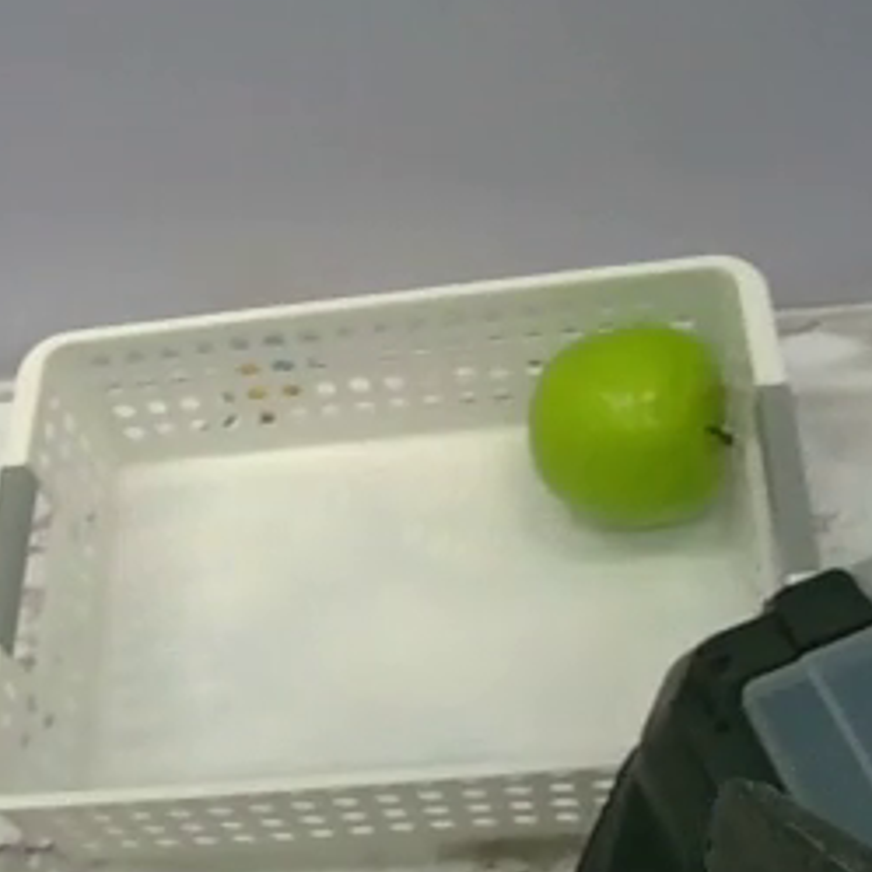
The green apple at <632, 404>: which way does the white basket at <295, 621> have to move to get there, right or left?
right
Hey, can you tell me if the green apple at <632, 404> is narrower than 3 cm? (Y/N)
N
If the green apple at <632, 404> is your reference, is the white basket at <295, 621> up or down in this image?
down
